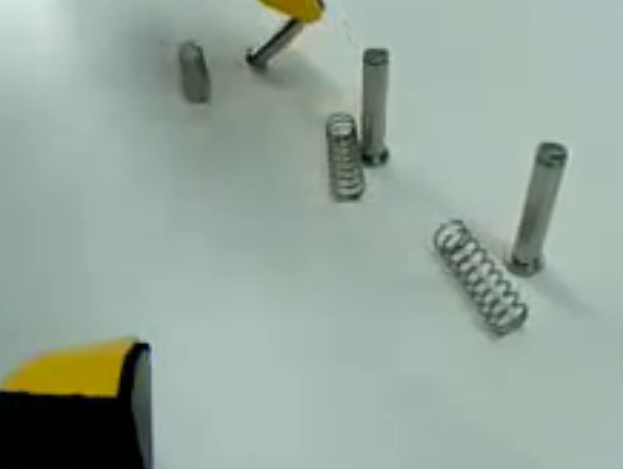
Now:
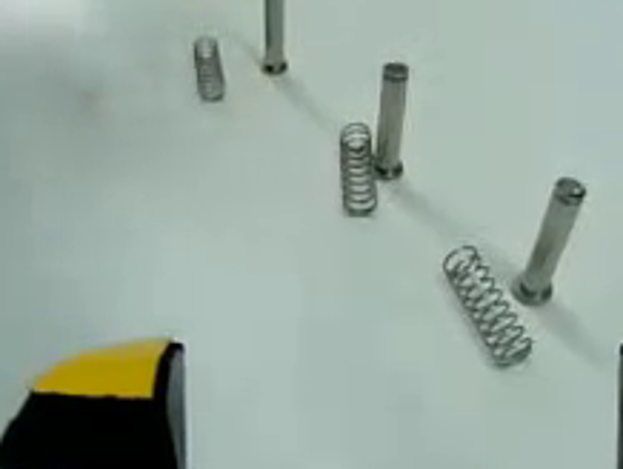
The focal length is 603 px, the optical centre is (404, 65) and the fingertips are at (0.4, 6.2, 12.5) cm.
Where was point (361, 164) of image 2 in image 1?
[347, 152]
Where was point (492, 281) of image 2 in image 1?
[484, 253]
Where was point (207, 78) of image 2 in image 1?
[192, 81]
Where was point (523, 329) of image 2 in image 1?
[517, 296]
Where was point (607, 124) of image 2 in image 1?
[589, 105]
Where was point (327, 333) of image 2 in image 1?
[319, 314]
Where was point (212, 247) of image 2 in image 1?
[203, 240]
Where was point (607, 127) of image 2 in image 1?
[589, 107]
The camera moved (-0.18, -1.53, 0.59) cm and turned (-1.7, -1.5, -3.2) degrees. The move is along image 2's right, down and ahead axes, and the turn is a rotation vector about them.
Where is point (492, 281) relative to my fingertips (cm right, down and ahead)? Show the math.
In image 1: (484, 253)
Lens distortion: too large to triangulate
Depth by eye ≈ 22.1 cm
Right of the camera ≈ 3.4 cm
Down from the camera ≈ 8.4 cm
From the fingertips = (right, down, depth) − fingertips = (3.4, 8.4, 22.1) − (0.4, 6.2, 12.5) = (3.0, 2.2, 9.6) cm
If I closed now, would that point be between the fingertips? no
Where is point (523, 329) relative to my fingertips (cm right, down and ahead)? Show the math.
In image 1: (517, 296)
Lens distortion: too large to triangulate
Depth by eye ≈ 20.1 cm
Right of the camera ≈ 4.3 cm
Down from the camera ≈ 9.6 cm
From the fingertips = (right, down, depth) − fingertips = (4.3, 9.6, 20.1) − (0.4, 6.2, 12.5) = (3.9, 3.4, 7.6) cm
If I closed now, would that point be between the fingertips? no
